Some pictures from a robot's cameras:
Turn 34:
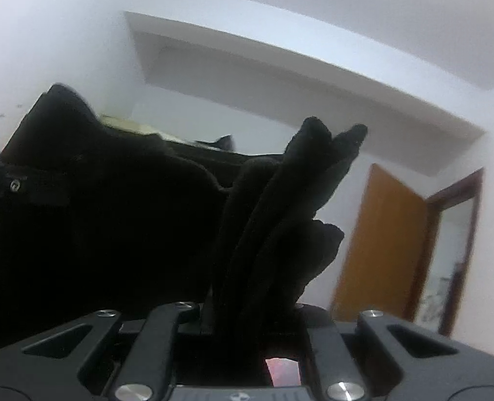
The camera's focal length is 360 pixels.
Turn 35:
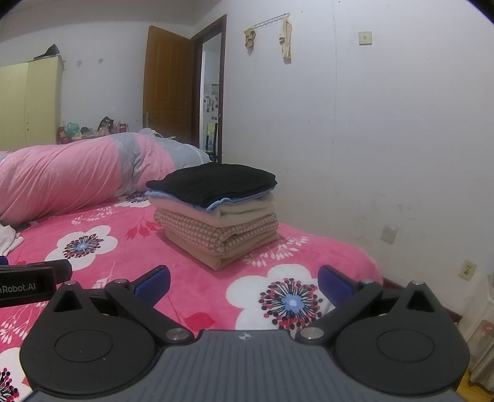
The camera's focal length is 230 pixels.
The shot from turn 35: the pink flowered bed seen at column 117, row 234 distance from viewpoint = 0.65 m.
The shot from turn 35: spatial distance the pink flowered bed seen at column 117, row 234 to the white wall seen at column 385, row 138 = 1.25 m.
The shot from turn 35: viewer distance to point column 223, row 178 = 0.50 m.
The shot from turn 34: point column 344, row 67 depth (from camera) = 2.17 m.
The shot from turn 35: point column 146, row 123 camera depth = 2.10 m.
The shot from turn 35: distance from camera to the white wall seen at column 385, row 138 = 0.99 m.
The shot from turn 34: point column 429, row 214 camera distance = 2.76 m.
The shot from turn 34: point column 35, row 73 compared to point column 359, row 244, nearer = Point column 35, row 73.
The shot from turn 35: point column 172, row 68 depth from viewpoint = 2.16 m.
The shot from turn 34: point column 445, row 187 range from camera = 2.59 m.
